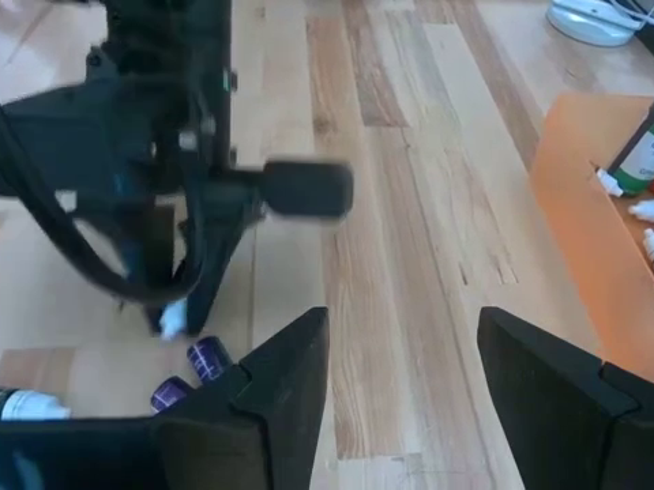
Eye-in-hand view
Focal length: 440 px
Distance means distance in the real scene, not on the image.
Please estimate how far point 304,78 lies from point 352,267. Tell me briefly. Straight-line distance, point 304,78 to point 352,267: 21.7 cm.
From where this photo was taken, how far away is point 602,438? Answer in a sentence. The distance between the lens and point 602,438 is 5.7 cm.
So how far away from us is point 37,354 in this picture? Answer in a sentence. Measured from the camera, point 37,354 is 25.2 cm away.
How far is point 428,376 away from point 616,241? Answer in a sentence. The vector from point 428,376 to point 616,241 has a length of 13.4 cm.
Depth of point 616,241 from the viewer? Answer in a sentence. From the lens, point 616,241 is about 24.3 cm away.
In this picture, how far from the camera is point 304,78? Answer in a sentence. In this image, the depth of point 304,78 is roughly 42.0 cm.
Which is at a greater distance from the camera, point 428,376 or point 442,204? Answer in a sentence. In this photo, of point 428,376 and point 442,204, the more distant one is point 442,204.
